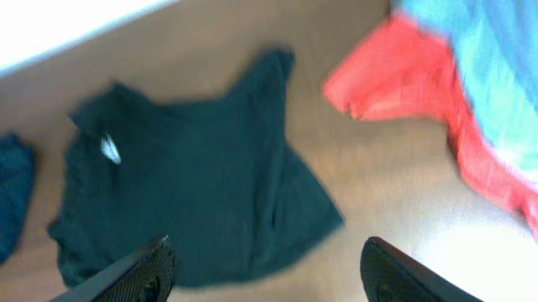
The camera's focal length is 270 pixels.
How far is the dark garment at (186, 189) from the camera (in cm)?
48.5
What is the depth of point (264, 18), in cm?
51.7
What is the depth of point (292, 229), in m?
0.428
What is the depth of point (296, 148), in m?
0.454
